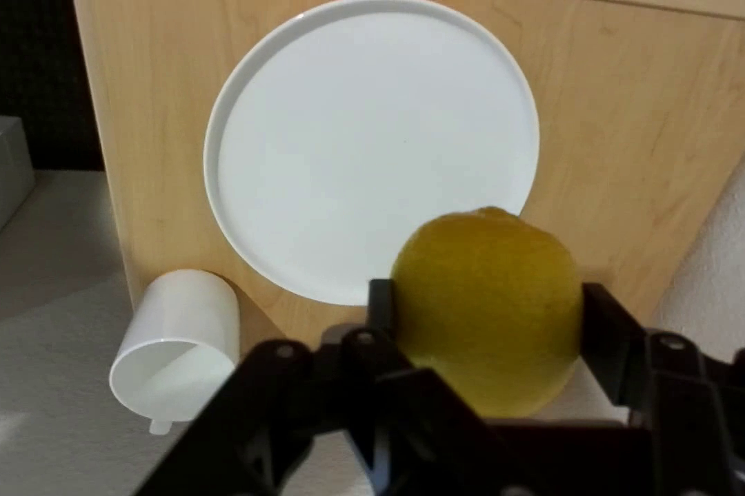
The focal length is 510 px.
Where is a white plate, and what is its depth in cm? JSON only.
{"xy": [370, 138], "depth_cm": 39.2}
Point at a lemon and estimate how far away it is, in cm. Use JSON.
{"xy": [488, 304], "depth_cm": 14.4}
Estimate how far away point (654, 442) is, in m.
0.084
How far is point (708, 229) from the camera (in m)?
0.560
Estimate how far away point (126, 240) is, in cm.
41.4
